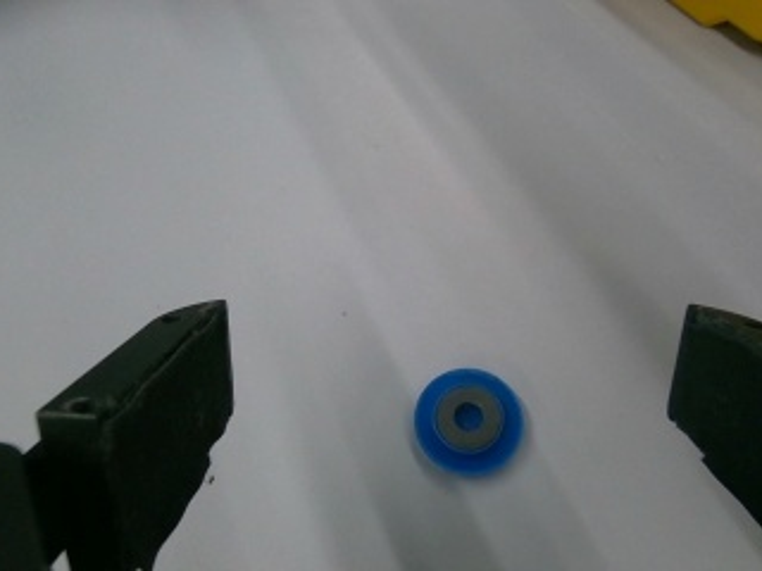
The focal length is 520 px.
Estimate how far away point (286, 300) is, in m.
0.172
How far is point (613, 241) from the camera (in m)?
0.171
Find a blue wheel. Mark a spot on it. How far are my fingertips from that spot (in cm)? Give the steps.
Where the fingertips would meet: at (440, 315), depth ≈ 11.2 cm
Blue wheel: at (467, 412), depth ≈ 14.6 cm
Forward = object depth − fingertip depth = 14.6 − 11.2 = 3.4 cm
Right of the fingertips ≈ 1.0 cm
Down from the fingertips ≈ 2.9 cm
Total distance = √(forward² + right² + down²) = √(3.4² + 1.0² + 2.9²) = 4.6 cm
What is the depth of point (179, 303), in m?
0.176
